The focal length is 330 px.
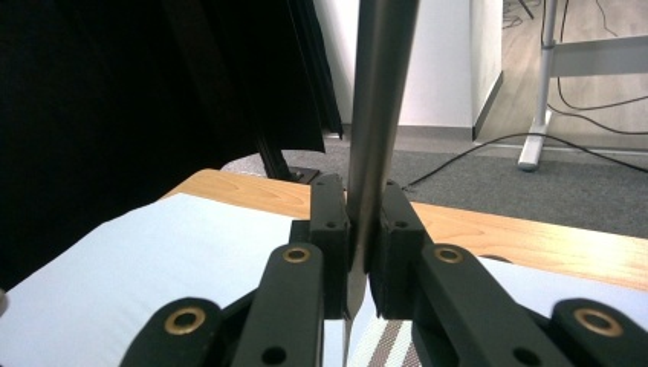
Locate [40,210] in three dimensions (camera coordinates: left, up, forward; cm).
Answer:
(87.3, -8.4, 101.7)

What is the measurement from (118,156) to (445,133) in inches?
58.36

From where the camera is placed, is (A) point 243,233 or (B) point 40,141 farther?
(B) point 40,141

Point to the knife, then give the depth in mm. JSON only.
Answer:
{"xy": [378, 115], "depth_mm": 66}

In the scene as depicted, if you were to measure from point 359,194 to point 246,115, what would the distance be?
5.120ft

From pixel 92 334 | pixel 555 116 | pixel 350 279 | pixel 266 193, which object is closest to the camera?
pixel 350 279

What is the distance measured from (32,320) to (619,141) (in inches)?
74.65

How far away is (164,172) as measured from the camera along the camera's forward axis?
4.476 ft

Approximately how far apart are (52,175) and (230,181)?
2.641 feet

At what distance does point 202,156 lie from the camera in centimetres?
152.2

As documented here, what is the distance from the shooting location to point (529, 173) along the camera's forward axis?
4.463 ft

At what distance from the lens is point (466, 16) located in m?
1.386

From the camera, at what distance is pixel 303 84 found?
4.528 feet

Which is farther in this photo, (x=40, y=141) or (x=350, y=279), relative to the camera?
(x=40, y=141)

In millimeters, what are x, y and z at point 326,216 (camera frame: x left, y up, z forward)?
(-1, -9, 86)

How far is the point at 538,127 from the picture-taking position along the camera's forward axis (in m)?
1.537

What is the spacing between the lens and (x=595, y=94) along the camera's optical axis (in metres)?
1.727

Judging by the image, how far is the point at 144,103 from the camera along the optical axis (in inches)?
49.88
